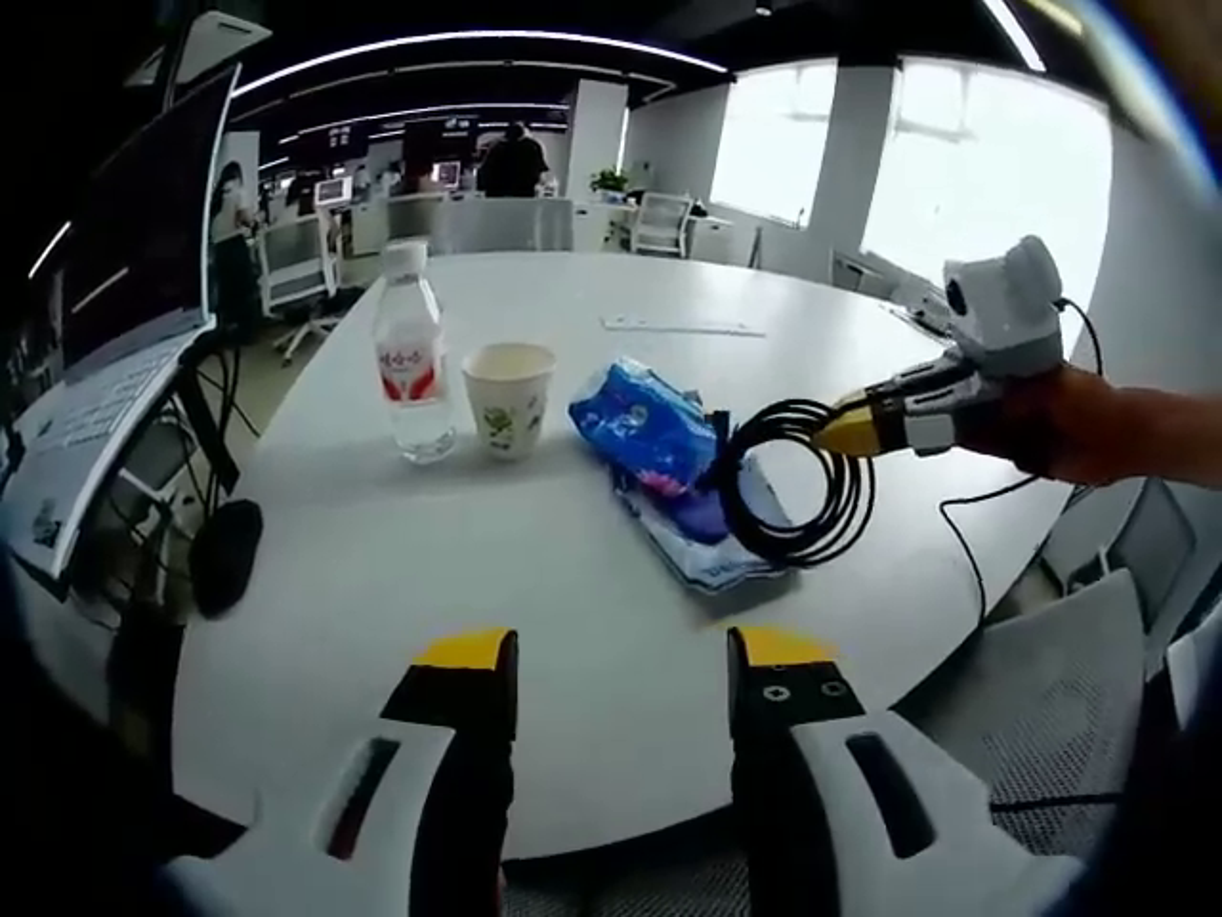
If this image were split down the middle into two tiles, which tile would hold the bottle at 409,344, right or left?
left
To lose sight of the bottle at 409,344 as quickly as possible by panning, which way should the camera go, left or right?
right
